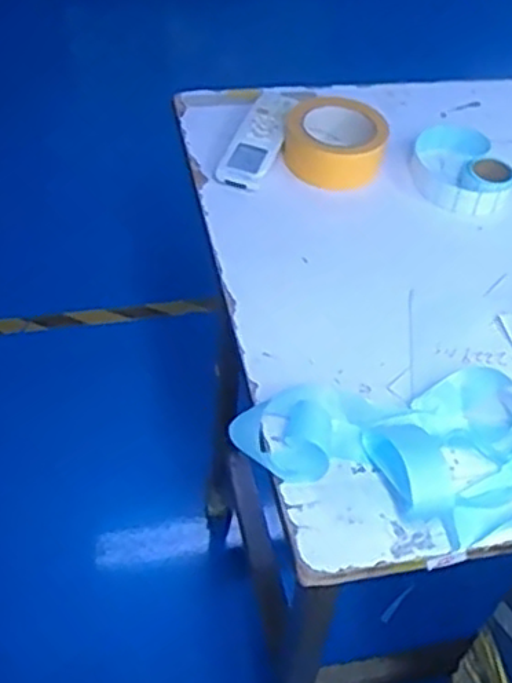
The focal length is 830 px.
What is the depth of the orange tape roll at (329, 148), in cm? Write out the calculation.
Opposite edges: (282, 143), (386, 143)
True size ≈ 11.4 cm
Size in pixels = 386 − 282 = 104 px
Depth = focal length × true size / size in pixels = 830 × 11.4 / 104 = 91.0 cm
